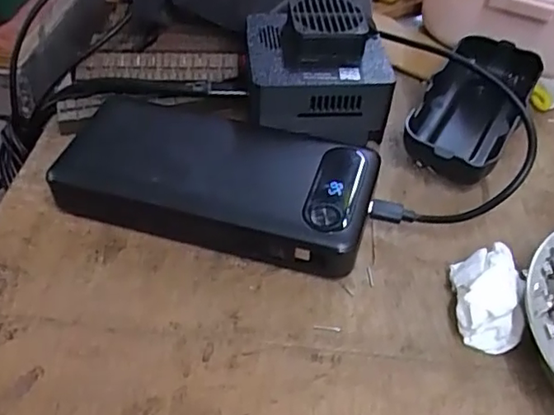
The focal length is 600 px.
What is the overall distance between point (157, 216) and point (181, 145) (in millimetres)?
40

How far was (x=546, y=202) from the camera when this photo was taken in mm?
312

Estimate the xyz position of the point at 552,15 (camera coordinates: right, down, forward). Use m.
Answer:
(0.158, -0.110, 0.342)

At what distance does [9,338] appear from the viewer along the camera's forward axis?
25.7 cm

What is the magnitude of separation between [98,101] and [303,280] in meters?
0.164

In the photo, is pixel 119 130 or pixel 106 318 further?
pixel 119 130

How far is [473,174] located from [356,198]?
0.075 meters

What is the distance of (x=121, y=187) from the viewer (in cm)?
28.7

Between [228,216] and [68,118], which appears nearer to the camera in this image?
[228,216]

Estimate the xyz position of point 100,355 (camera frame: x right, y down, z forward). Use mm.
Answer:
(-75, 62, 253)

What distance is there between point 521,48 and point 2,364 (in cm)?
32.5

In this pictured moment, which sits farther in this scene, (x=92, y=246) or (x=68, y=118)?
(x=68, y=118)

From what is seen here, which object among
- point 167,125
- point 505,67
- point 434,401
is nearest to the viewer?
point 434,401

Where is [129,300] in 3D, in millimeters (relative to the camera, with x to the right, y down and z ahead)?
(-66, 41, 269)

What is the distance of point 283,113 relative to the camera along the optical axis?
315 mm

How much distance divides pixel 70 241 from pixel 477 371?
198 millimetres

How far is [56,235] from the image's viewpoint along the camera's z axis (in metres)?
0.298

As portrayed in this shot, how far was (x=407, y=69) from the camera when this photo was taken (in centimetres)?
38.5

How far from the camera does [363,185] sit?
291mm

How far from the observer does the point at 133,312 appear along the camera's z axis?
26.4 cm

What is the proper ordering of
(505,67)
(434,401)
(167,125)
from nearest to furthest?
(434,401), (167,125), (505,67)

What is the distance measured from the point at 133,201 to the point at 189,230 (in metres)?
0.030

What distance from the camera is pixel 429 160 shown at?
1.079ft
